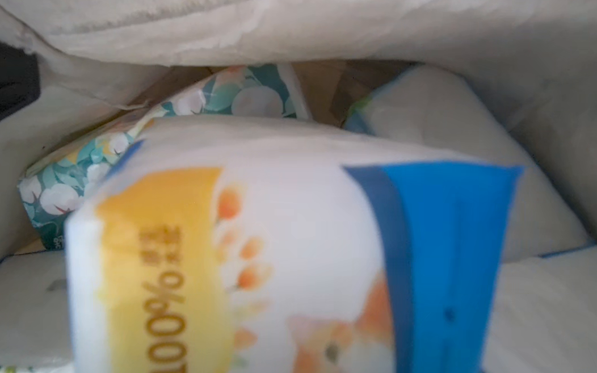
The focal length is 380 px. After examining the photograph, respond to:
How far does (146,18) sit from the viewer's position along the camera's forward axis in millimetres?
92

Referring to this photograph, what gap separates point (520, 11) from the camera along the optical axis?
9.8cm

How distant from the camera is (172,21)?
9.3cm

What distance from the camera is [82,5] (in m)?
0.088

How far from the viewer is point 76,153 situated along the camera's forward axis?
5.13 inches

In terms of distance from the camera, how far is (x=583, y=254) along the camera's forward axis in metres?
0.108

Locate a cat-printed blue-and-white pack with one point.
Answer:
(265, 318)

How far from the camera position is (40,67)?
101mm

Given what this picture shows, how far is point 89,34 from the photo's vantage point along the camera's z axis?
0.308 ft
